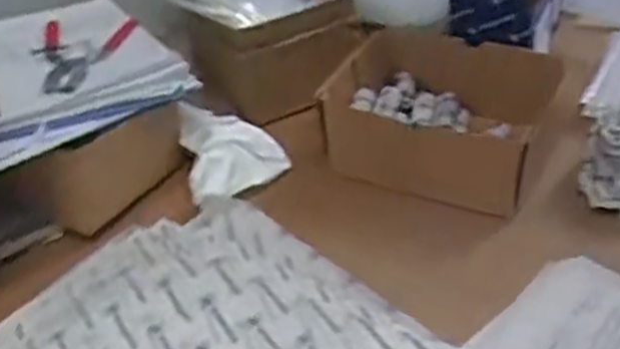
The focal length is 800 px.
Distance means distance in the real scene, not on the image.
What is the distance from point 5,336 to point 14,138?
0.568 ft

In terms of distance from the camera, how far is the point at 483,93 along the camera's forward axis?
3.082ft

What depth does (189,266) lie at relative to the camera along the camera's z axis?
0.69m

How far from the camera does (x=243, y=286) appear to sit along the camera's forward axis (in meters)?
0.66

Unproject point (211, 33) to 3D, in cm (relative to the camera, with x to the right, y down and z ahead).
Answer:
(-11.3, -16.2, 91.6)

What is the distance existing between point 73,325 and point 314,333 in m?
0.20

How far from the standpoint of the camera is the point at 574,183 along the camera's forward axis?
761 mm

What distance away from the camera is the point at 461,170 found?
0.76 m

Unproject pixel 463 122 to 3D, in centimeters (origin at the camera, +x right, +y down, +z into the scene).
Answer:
(15.7, -5.3, 81.5)

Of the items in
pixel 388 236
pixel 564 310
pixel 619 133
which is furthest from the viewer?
pixel 388 236

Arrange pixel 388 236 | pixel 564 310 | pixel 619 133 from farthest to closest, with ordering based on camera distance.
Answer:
pixel 388 236 > pixel 619 133 > pixel 564 310

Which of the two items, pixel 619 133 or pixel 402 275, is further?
pixel 402 275

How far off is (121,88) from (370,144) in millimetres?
249

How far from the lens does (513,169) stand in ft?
2.42

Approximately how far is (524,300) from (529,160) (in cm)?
15.0

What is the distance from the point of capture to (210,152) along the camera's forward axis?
2.722 ft

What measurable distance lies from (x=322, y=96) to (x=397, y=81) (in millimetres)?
98

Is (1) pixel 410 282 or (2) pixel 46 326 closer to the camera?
(2) pixel 46 326

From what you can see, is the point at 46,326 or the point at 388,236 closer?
the point at 46,326

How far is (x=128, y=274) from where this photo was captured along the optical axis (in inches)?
27.30

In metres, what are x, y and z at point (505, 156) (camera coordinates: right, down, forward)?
(0.176, -0.016, 0.717)

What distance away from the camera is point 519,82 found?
0.89 metres

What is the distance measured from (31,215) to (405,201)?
1.162 feet
